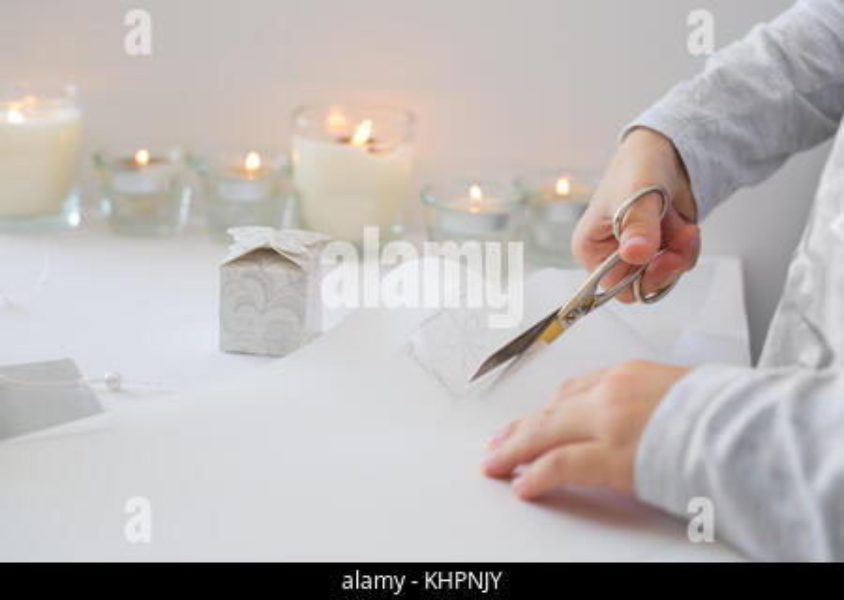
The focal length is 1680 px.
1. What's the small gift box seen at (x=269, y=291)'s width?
roughly 2.0 inches
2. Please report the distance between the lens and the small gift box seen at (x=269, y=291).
The depth is 33.7 inches.
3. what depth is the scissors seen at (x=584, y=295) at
The depth is 30.9 inches.
